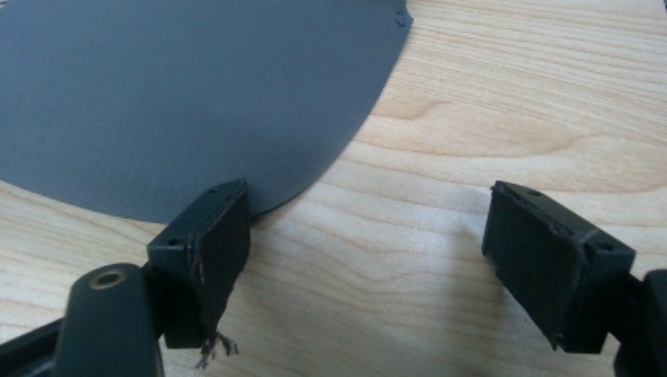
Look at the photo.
How far from the camera would you say the grey pouch at pixel 195,95 is, in mm? Answer in JSON.
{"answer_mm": 109}
How far is pixel 474,296 from where the picture was taken, in mm? Answer in JSON.
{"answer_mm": 98}
Give the depth of pixel 260,80 relative to the camera. Use mm. Answer in JSON.
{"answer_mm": 115}
From the camera, how far is pixel 551,360, in mm? Answer in JSON.
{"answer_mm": 90}
Give me the depth of pixel 541,297. Use mm. Answer in JSON.
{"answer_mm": 71}
Is pixel 187,278 more than 80mm from where the picture was taken? Answer in JSON.
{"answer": false}
